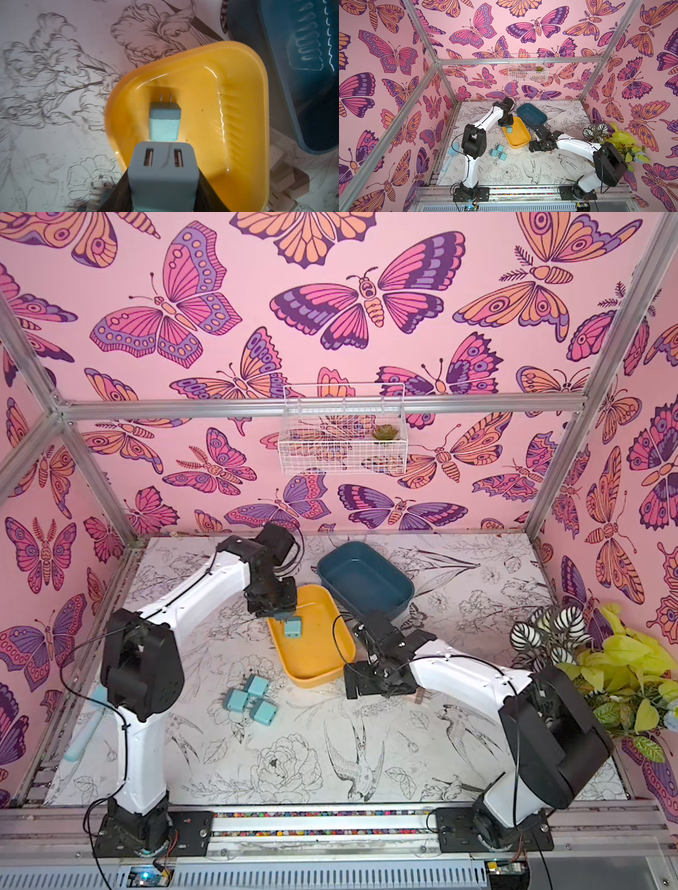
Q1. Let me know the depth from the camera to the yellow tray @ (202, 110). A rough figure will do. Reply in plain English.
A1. 190 mm from the camera.

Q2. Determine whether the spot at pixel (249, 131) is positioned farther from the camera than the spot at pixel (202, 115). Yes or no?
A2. no

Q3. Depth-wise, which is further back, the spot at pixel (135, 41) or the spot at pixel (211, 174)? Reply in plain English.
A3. the spot at pixel (211, 174)

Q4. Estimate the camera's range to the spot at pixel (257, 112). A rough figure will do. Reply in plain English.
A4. 137 mm.

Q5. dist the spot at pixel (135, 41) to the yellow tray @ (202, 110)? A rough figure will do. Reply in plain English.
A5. About 134 mm apart.

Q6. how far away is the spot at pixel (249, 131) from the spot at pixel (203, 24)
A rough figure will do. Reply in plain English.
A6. Best guess: 149 mm.

